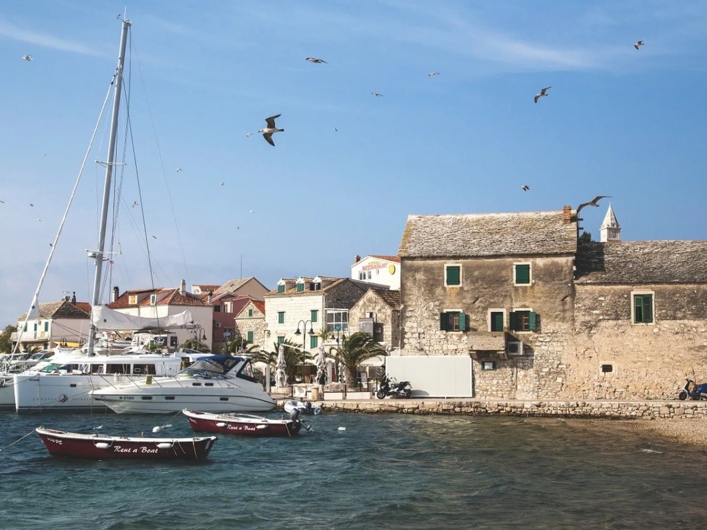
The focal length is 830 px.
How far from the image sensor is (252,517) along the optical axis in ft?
59.3

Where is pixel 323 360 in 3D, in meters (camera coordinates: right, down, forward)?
(-1.73, 5.54, 48.13)

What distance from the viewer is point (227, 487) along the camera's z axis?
2135 cm

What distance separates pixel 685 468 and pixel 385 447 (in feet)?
31.5

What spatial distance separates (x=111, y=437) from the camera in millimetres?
24718

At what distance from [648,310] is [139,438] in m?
23.8

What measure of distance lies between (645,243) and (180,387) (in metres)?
23.4

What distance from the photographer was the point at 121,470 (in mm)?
23419

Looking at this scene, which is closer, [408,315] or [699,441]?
[699,441]

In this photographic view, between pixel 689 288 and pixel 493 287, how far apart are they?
28.7 ft

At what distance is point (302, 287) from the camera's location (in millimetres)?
61039

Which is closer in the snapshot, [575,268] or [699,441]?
[699,441]

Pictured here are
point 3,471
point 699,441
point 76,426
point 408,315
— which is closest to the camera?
point 3,471

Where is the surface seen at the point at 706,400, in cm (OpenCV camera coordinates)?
(1534, 588, 3594)

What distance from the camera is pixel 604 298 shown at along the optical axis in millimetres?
38227

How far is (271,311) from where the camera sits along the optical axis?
206 feet

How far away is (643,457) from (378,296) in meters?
29.4

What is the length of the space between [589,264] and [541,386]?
631 centimetres

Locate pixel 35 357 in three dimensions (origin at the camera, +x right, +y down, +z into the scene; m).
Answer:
(-20.51, 5.98, 53.48)

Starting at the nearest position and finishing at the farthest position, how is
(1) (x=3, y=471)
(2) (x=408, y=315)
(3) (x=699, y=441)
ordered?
(1) (x=3, y=471) < (3) (x=699, y=441) < (2) (x=408, y=315)

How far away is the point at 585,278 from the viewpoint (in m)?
38.7

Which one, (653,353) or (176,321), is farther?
(176,321)

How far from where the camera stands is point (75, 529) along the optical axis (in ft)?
54.8
